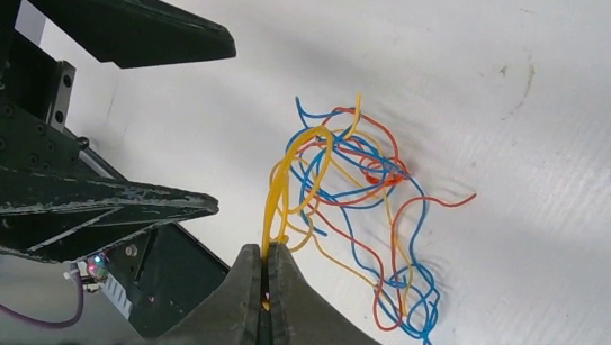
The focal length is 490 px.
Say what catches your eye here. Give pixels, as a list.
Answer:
- yellow-orange cable [278,194]

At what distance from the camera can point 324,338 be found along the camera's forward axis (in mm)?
76

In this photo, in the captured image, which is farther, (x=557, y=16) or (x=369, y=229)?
(x=369, y=229)

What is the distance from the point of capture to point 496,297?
30.7 cm

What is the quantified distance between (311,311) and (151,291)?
45.0 centimetres

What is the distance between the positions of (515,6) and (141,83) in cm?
37.5

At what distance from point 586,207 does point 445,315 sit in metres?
0.108

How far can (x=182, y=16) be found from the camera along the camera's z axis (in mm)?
210

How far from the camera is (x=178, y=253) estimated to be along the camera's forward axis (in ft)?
1.551

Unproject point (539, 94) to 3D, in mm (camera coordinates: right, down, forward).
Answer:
(138, -46, 300)

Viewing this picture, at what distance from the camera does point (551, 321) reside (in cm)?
29.0

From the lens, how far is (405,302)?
0.341m

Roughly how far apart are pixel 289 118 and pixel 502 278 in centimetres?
20.1

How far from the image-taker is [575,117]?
0.950 feet

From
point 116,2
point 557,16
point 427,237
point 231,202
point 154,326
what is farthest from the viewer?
point 154,326

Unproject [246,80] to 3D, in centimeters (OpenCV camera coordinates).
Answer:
(-5.3, -8.2, 43.4)

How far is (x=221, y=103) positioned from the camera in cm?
45.2

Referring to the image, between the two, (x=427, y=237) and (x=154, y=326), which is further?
(x=154, y=326)
